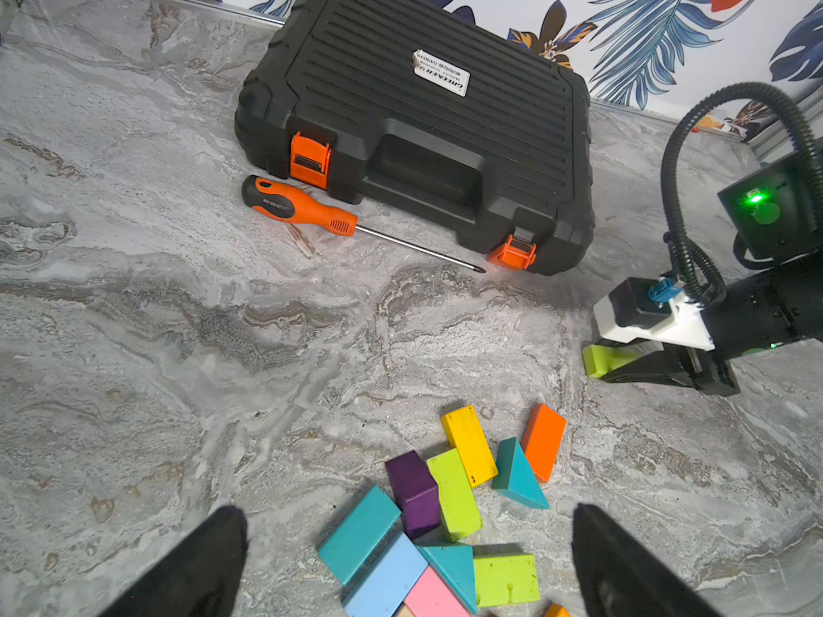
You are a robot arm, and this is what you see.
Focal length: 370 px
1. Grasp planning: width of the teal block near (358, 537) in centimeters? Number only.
3.0
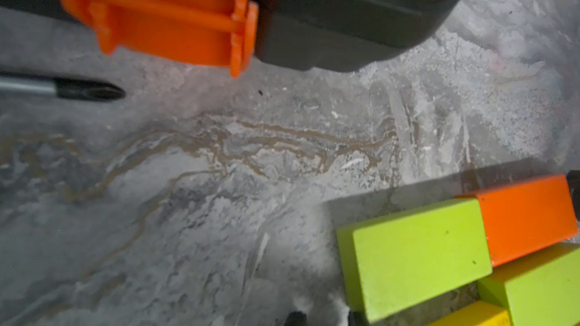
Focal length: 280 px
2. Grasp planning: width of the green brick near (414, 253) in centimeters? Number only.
3.0
